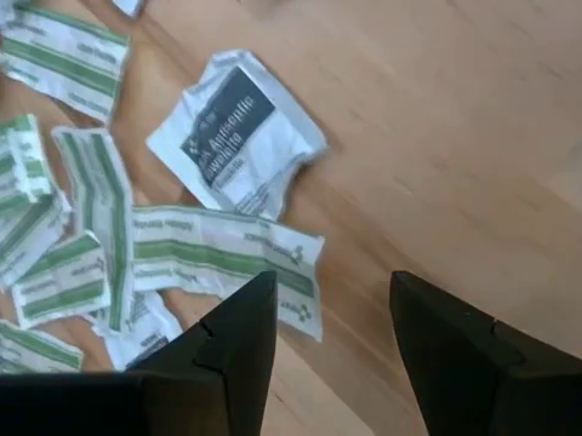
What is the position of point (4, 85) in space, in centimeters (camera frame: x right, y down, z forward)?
(-13.6, -6.3, 18.8)

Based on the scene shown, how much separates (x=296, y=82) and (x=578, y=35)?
0.070 meters

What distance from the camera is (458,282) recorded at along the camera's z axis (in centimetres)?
10.3

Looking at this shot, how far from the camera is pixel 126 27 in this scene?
14.5 cm

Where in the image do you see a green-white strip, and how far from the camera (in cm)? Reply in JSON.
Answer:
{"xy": [223, 257], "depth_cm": 13.7}

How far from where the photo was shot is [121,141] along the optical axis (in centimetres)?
15.5

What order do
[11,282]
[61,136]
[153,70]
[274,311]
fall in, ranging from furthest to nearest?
[11,282] → [61,136] → [153,70] → [274,311]

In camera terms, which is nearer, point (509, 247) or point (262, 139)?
point (509, 247)

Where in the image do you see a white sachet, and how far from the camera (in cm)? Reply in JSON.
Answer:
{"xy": [237, 137], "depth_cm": 12.7}

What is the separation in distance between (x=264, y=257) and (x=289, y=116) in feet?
0.150

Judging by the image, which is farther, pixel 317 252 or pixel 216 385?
pixel 317 252

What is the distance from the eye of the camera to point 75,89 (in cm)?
16.2

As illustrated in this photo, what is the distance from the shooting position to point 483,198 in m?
0.097

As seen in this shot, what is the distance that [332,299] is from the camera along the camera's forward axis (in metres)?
0.122

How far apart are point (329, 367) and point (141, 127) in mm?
110

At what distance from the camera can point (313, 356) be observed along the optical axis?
128 mm

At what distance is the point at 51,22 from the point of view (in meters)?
0.164

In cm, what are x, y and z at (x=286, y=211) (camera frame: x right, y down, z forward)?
(-0.1, -0.2, 12.5)

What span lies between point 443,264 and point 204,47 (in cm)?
10.1
